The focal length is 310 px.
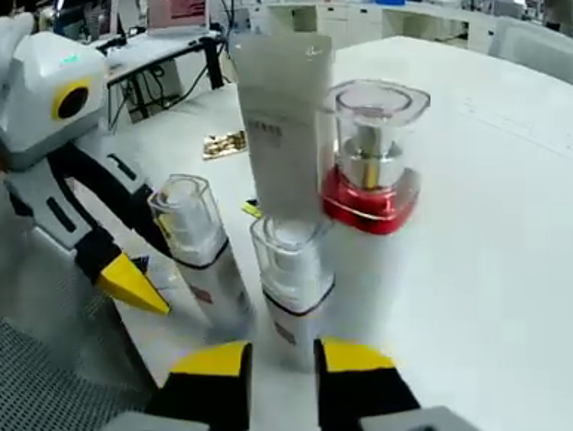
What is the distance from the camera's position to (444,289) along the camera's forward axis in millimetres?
219

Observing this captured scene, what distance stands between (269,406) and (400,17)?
119.52 inches

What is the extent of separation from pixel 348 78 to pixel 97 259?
600 millimetres

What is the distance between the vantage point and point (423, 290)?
22.2 cm

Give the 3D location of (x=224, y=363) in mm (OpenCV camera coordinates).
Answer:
(-19, 46, 88)

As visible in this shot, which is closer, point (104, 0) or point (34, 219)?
point (34, 219)

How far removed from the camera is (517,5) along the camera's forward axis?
232.5 centimetres

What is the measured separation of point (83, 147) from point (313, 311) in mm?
175

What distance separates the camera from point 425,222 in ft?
0.906

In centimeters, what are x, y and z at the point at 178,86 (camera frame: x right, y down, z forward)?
(-79.6, -94.1, 206.4)

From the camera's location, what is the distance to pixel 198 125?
502 millimetres

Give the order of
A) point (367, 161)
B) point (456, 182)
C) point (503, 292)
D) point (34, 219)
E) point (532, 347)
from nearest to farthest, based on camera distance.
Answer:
point (367, 161), point (34, 219), point (532, 347), point (503, 292), point (456, 182)

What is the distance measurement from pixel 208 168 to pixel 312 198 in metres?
0.276

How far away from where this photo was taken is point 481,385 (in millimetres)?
155

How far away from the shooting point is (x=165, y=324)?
8.82 inches

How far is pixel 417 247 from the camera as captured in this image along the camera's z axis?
10.01 inches

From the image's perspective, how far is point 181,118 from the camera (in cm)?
53.6

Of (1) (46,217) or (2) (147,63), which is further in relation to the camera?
(2) (147,63)

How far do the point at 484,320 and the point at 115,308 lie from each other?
1.009ft

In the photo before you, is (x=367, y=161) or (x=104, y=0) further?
(x=104, y=0)

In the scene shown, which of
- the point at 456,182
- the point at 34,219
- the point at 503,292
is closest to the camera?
the point at 34,219

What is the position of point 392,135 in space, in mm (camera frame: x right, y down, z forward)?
(38, -28, 103)

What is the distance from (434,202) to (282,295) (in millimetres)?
226
